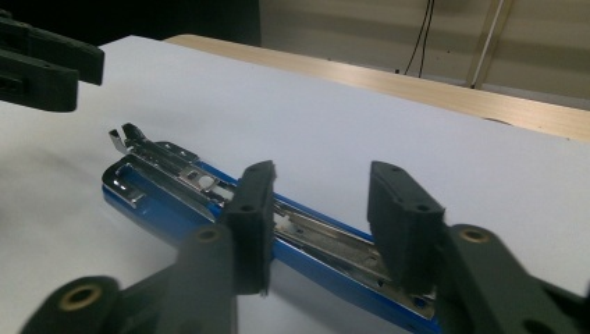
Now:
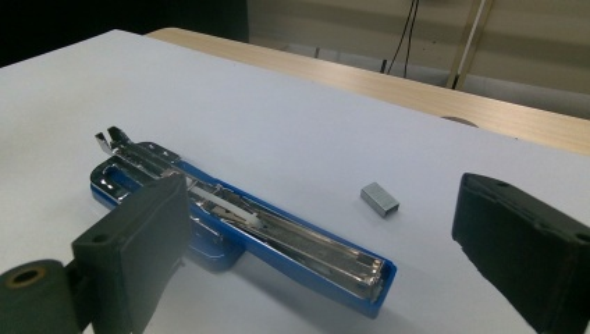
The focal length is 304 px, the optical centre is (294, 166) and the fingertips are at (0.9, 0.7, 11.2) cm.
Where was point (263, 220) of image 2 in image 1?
[297, 224]
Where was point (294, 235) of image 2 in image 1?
[335, 241]
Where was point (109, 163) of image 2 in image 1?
[122, 163]
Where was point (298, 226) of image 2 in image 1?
[340, 230]
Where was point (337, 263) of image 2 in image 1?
[390, 274]
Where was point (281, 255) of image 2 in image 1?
[323, 264]
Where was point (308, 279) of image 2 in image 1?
[355, 293]
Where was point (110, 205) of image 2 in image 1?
[121, 207]
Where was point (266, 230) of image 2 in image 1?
[301, 235]
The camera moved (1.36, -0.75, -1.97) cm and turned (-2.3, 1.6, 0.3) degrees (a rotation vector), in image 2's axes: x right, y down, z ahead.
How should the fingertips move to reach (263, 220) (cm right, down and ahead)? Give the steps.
In image 1: (297, 224)
Lens distortion: small
With the camera's turn undone = (297, 224) rotated by (2.3, -1.6, -0.3) degrees = (289, 211)
Disparity in x = 289 - 263 = 26 px
Pixels from centre = 289 - 294 = -5 px
Depth = (focal length × move right - pixels from centre × move ahead) / disparity = (304 × 1.36 - (-5) × (-1.97)) / 26 = (413.44 - 9.85) / 26 = 403.59 / 26 = 15.5 cm
Right of the camera = (x - centre x) × depth / focal length = (263 - 294) × 15.5 / 304 = -1.6 cm
Down from the camera = (y - centre y) × depth / focal length = (220 - 166) × 15.5 / 304 = 2.8 cm
From the fingertips = (right, down, depth) - fingertips = (-1.6, 2.8, 15.5) - (0.9, 0.7, 11.2) = (-2.5, 2.1, 4.3) cm
Between the fingers? no
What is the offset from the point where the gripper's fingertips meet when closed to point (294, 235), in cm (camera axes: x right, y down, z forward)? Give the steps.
In image 1: (335, 241)
Lens distortion: small
With the camera's turn undone = (335, 241) rotated by (2.3, -1.6, -0.3) degrees = (326, 228)
Disparity in x = 326 - 294 = 32 px
Pixels from centre = 326 - 294 = 32 px
Depth = (focal length × move right - pixels from centre × move ahead) / disparity = (304 × 1.36 - 32 × (-1.97)) / 32 = (413.44 - (-63.04)) / 32 = 476.48 / 32 = 14.9 cm
Right of the camera = (x - centre x) × depth / focal length = (294 - 294) × 14.9 / 304 = 0.0 cm
Down from the camera = (y - centre y) × depth / focal length = (235 - 166) × 14.9 / 304 = 3.4 cm
From the fingertips = (right, down, depth) - fingertips = (0.0, 3.4, 14.9) - (0.9, 0.7, 11.2) = (-0.9, 2.7, 3.7) cm
Between the fingers? no
